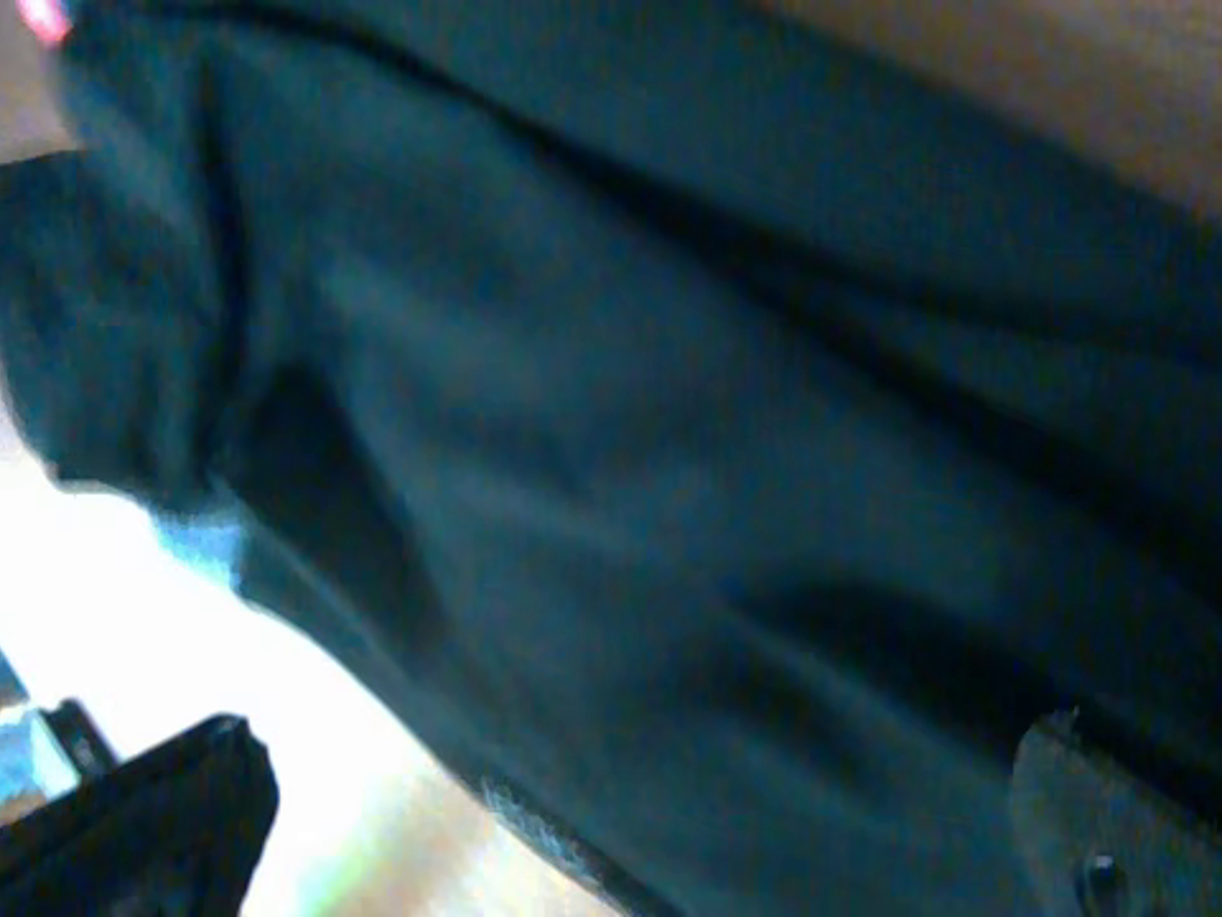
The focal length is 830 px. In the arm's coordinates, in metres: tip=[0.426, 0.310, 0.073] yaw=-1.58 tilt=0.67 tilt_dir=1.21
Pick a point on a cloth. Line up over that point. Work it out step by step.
Cloth: at (780, 449)
Going straight down, the gripper lands at: (855, 596)
Gap right in the image ≈ -0.014 m
Gap up in the image ≈ 0.024 m
Image right, in the arm's axes = (cos(yaw), sin(yaw)) = (cos(-1.58), sin(-1.58)) = (-0.009, -1.000)
Image up, in the arm's axes = (-sin(yaw), cos(yaw)) = (1.000, -0.009)
Move = gap right × image right + gap up × image up = -0.014 × (-0.009, -1.000) + 0.024 × (1.000, -0.009) = (0.024, 0.014) m
New position = tip + move = (0.426, 0.310) + (0.024, 0.014) = (0.450, 0.324) m
Distance to move = √(0.024² + 0.014²) = 0.028 m
Already lined up (within 0.02 m)? 0.028 ≥ 0.02, so no
